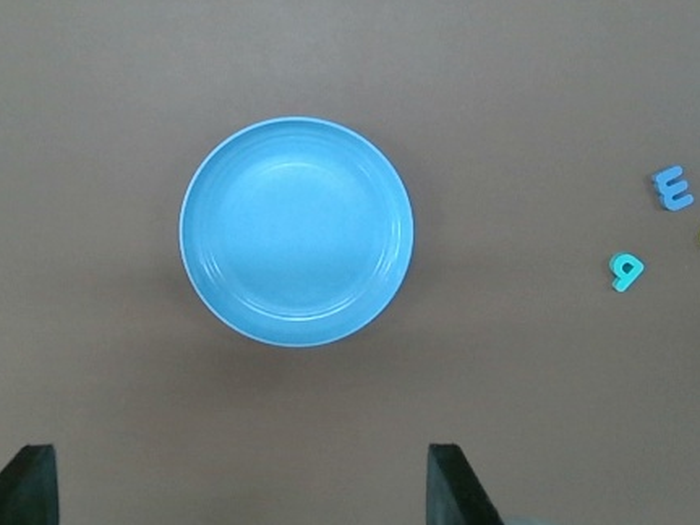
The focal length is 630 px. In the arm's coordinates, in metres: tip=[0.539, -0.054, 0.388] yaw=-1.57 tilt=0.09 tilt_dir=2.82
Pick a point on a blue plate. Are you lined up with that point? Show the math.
Blue plate: pixel (295, 230)
Going straight down, the gripper lands at: (285, 214)
Offset right in the image ≈ 0.009 m
Offset up in the image ≈ -0.015 m
Image right, in the arm's axes = (cos(yaw), sin(yaw)) = (cos(-1.57), sin(-1.57)) = (0.001, -1.000)
Image up, in the arm's axes = (-sin(yaw), cos(yaw)) = (1.000, 0.001)
Move = offset right * image right + offset up * image up = 0.009 * (0.001, -1.000) + (-0.015) * (1.000, 0.001) = (-0.015, -0.009) m
New position = tip + move = (0.539, -0.054) + (-0.015, -0.009) = (0.524, -0.063) m
Distance to move = sqrt((-0.015)^2 + (-0.009)^2) = 0.017 m
Lined up (within 0.02 m)? 0.017 < 0.02, so yes
